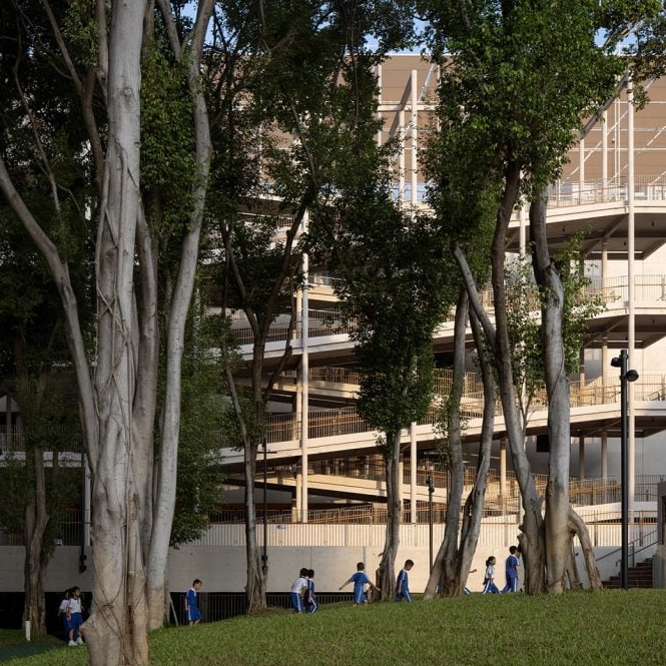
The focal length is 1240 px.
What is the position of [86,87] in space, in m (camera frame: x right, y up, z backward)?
(-3.68, 3.67, -18.42)

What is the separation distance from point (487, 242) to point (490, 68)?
922 cm

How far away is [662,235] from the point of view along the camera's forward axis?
50.8m

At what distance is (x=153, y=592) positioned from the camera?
58.4 ft

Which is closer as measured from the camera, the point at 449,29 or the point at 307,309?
the point at 449,29

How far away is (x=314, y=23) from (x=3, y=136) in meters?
6.83

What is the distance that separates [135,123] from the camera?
13.7 metres

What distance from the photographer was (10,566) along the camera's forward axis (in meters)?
37.2

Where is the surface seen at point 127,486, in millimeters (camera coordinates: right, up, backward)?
(-2150, -1604, -13024)

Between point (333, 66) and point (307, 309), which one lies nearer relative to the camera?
point (333, 66)

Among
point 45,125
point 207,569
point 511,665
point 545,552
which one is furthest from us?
point 207,569

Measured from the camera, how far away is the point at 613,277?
159 ft

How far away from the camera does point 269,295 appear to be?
27825 mm

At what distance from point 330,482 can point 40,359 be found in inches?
756

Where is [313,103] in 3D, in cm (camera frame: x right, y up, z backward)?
(-39, 473, -2554)

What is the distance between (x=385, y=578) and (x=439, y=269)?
21.9 ft

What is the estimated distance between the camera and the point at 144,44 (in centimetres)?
1723

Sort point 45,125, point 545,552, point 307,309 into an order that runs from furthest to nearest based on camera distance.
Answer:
point 307,309 → point 45,125 → point 545,552

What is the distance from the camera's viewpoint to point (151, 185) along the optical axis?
1762 cm

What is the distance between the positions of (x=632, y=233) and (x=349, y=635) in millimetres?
35338

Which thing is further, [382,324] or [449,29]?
[382,324]

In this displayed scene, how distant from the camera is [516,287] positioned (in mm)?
24542

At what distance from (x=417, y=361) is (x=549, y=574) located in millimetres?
10019
